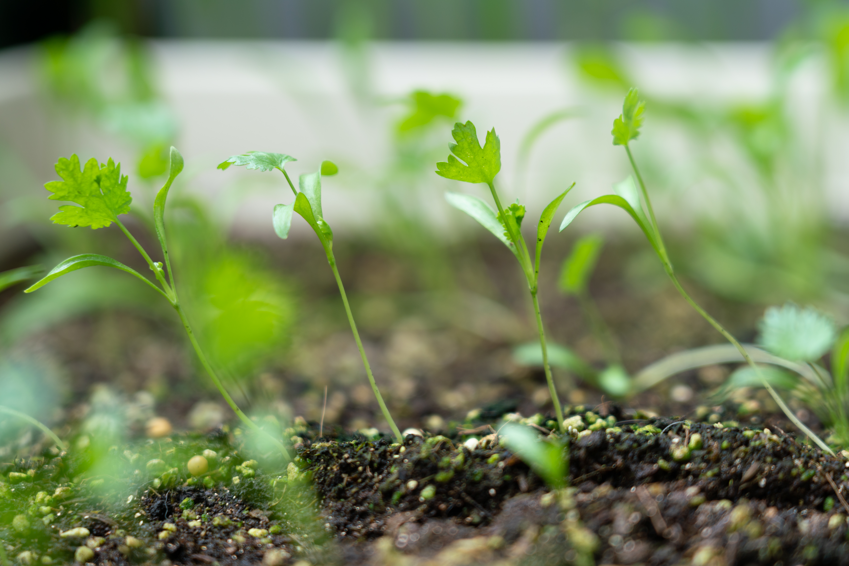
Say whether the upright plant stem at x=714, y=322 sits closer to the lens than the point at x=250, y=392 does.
yes
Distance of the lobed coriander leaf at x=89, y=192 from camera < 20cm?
yes
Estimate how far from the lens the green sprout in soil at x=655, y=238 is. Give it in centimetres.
I'd estimate 12.7cm.
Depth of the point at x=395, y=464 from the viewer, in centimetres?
Somewhere near 12.7cm.
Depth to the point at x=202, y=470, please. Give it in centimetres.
It's about 13.3cm away.
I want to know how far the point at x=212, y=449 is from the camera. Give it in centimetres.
The point at x=212, y=449 sits about 13.7cm away.
